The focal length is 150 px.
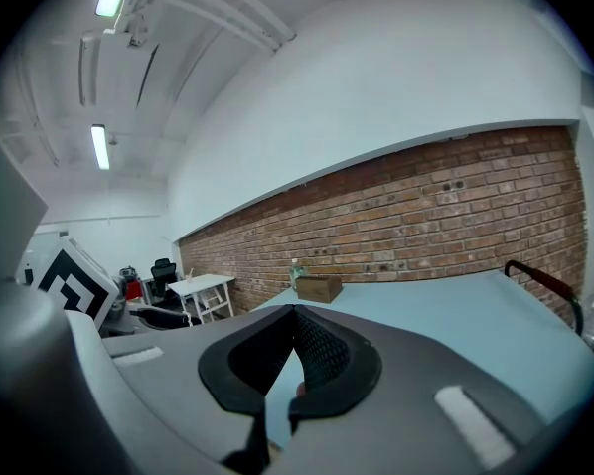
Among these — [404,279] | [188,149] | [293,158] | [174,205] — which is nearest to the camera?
[404,279]

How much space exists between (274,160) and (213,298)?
1519 millimetres

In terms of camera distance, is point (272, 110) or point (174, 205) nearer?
point (272, 110)

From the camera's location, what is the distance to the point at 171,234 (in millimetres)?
2919

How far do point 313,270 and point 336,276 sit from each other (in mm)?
162

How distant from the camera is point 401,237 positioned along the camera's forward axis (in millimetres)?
669

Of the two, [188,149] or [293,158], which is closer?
[293,158]

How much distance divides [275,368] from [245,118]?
150.7 centimetres

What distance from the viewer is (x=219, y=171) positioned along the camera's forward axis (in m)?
1.318

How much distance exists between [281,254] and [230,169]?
0.876 meters

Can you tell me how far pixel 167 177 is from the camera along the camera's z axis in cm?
300.1

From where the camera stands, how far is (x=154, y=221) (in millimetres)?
2781

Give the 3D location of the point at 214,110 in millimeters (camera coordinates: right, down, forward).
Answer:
(-1031, -1577, 1364)

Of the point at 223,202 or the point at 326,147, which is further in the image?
the point at 223,202

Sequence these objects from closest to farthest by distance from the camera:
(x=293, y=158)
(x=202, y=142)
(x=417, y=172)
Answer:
(x=417, y=172) → (x=293, y=158) → (x=202, y=142)

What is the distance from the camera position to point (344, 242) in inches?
33.49

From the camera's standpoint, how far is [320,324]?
0.080 m

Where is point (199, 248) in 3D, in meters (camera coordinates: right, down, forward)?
(-1.574, 0.193, 2.149)

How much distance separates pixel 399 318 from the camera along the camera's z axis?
0.429 m

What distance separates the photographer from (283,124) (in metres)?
0.823

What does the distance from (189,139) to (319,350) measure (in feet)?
10.168

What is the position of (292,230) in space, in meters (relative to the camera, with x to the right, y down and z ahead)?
(-0.031, -0.053, 1.050)

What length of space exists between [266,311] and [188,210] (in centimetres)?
253.9
